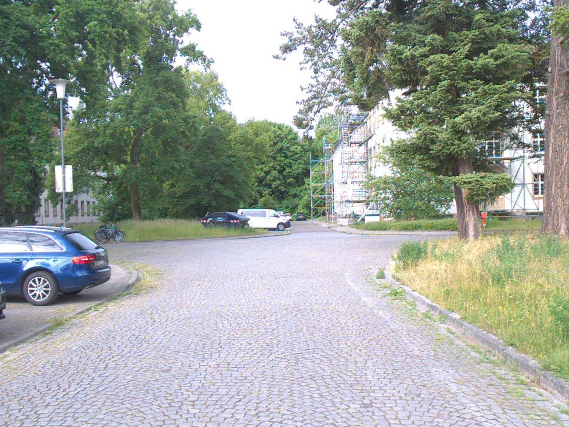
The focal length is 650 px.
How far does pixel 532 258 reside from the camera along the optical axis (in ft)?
41.7

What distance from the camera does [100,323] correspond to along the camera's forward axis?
10.1 meters

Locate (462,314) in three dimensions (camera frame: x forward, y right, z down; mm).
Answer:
(9190, 2542, 1381)

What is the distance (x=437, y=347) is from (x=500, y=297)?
2.30m

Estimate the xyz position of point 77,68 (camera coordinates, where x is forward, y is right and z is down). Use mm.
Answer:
(30237, -9623, -6436)

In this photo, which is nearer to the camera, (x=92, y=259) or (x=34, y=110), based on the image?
(x=92, y=259)

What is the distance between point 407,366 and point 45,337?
5.60 m

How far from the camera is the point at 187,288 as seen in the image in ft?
47.7

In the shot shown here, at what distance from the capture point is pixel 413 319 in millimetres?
9604

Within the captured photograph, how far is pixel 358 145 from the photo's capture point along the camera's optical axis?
240 feet

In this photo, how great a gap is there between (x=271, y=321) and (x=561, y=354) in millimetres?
4258

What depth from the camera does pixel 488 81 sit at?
65.1 feet

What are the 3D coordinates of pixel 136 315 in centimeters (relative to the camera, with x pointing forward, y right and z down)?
(1080, -247, 162)

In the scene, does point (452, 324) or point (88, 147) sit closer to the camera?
point (452, 324)

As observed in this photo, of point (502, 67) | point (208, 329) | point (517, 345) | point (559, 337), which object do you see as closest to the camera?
point (559, 337)

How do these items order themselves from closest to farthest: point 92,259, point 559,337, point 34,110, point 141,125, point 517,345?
point 559,337 < point 517,345 < point 92,259 < point 34,110 < point 141,125

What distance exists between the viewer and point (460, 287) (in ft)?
36.3

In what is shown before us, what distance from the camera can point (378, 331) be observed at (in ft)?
28.1

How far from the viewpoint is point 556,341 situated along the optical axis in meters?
6.38

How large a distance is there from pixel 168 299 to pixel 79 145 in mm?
51253

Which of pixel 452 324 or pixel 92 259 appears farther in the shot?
pixel 92 259

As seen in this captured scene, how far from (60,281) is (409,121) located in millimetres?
11777

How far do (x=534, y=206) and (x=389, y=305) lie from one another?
157ft
